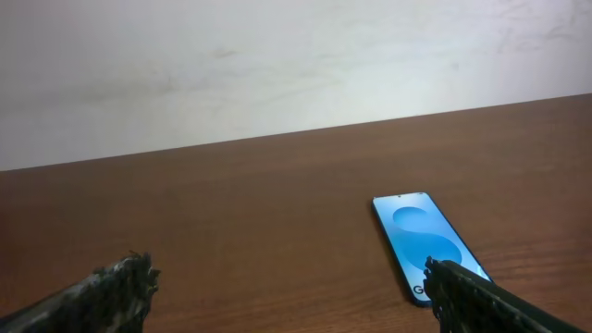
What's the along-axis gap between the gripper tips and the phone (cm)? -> 19.5
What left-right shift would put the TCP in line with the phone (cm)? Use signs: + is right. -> +14.0
